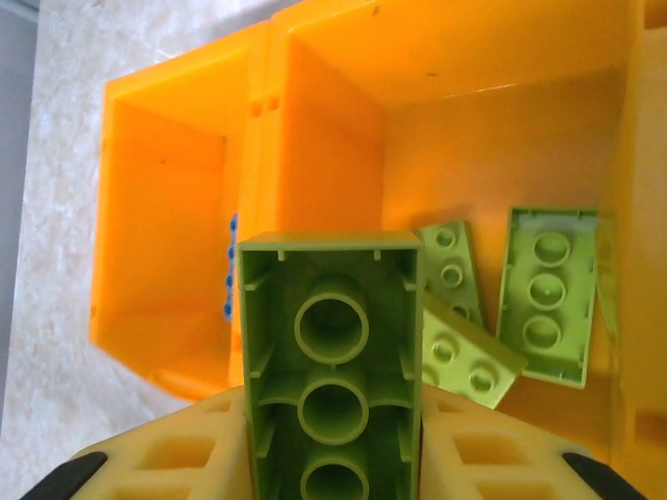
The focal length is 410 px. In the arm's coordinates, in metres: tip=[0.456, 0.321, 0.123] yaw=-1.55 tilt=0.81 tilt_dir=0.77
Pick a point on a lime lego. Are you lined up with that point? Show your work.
Lime lego: at (331, 365)
Spot straight below the gripper: (336, 409)
Gap right in the image ≈ 0.010 m
Gap up in the image ≈ 0.013 m
Image right, in the arm's axes = (cos(yaw), sin(yaw)) = (cos(-1.55), sin(-1.55)) = (0.021, -1.000)
Image up, in the arm's axes = (-sin(yaw), cos(yaw)) = (1.000, 0.021)
Move = gap right * image right + gap up * image up = 0.010 * (0.021, -1.000) + 0.013 * (1.000, 0.021) = (0.013, -0.010) m
Goal = tip + move = (0.456, 0.321) + (0.013, -0.010) = (0.469, 0.311) m
Length of the move = sqrt(0.013^2 + (-0.010)^2) = 0.016 m
Lined up (within 0.02 m)? 0.016 < 0.02, so yes
